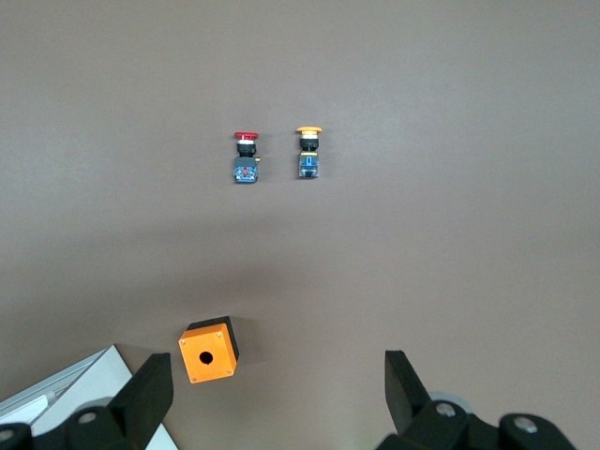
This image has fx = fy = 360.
Does the gap between the lens and pixel (x=548, y=356) exceed 10 in?
Yes
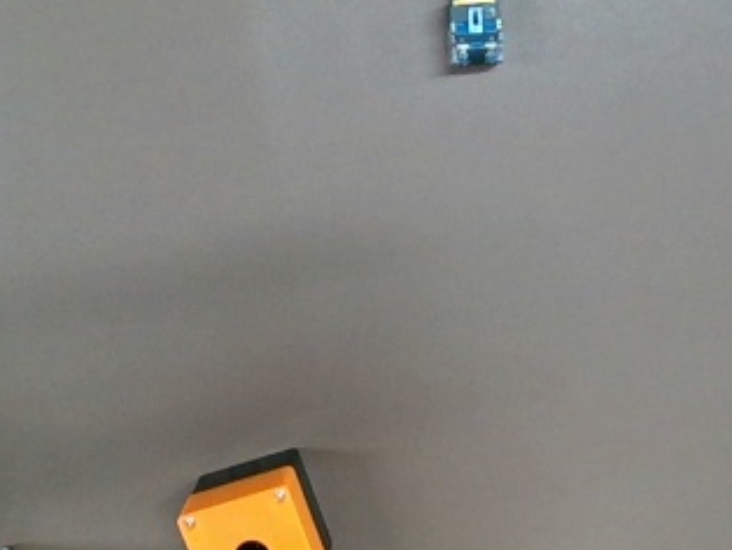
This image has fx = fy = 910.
Does the gap between the lens and pixel (x=80, y=369) exceed 20 in?
Yes
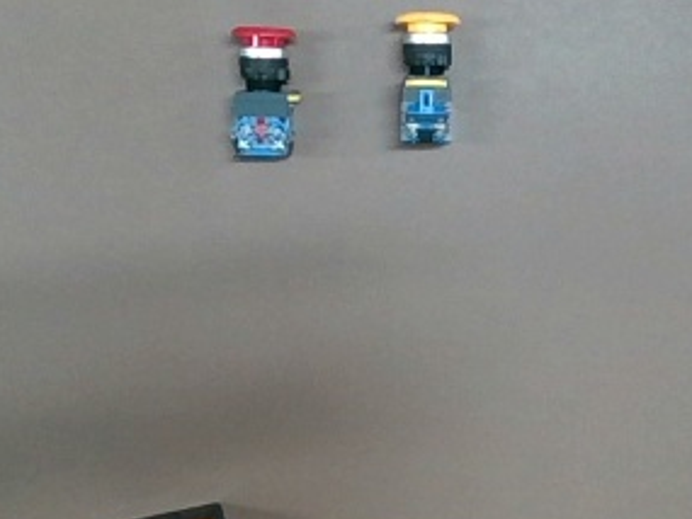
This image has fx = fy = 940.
Does the gap between the lens and pixel (x=338, y=187) exceed 16 in?
Yes
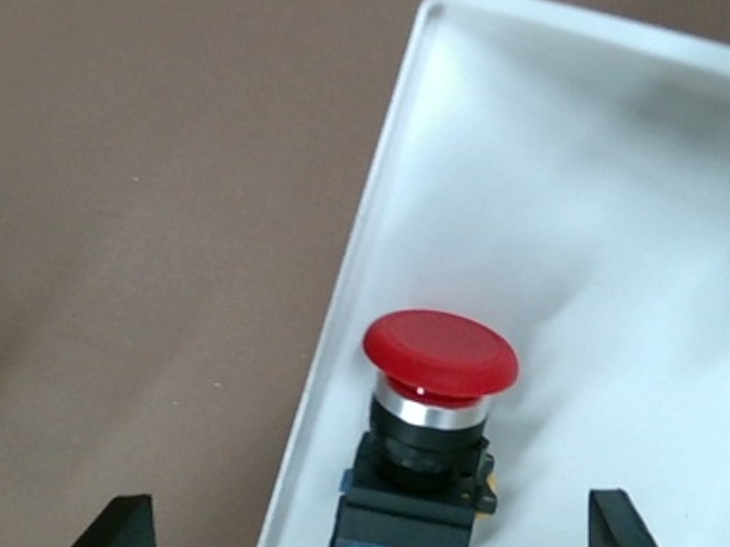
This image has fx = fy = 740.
Does the gap between the lens and pixel (x=509, y=191) exceed 20 in?
No
